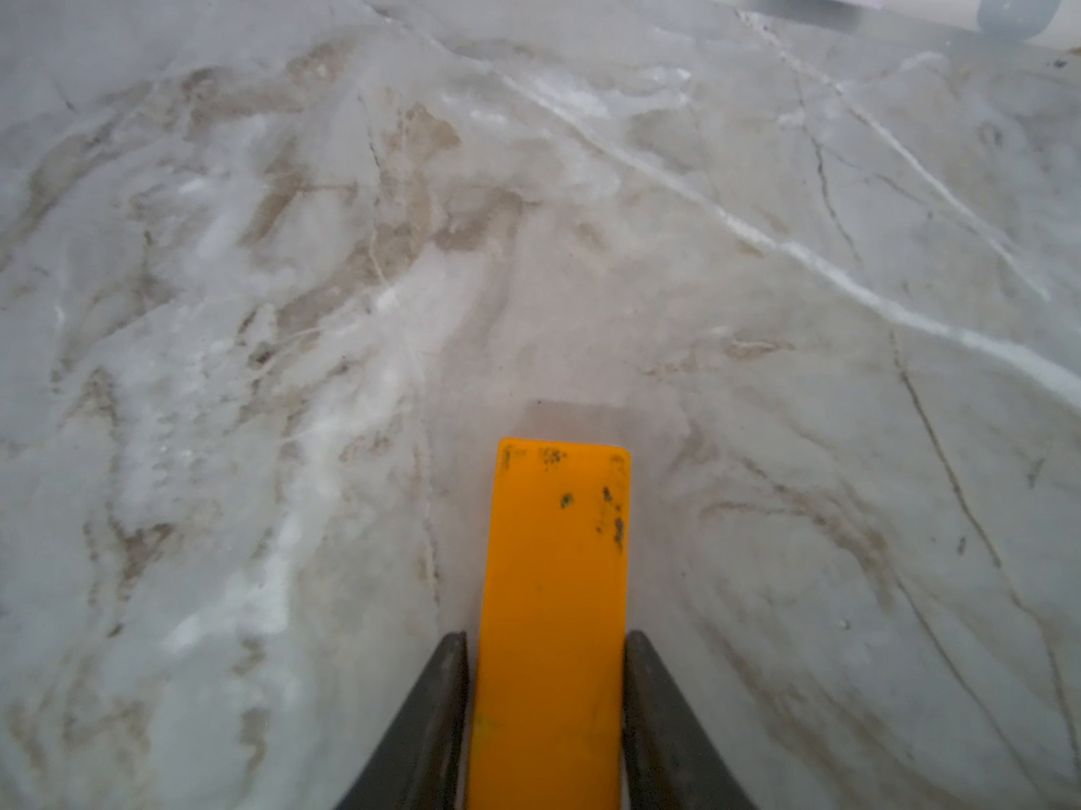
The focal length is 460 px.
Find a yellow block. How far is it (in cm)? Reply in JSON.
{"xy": [544, 740], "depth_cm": 8.1}
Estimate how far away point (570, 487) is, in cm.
8.9
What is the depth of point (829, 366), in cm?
12.0
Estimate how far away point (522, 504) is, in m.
0.089
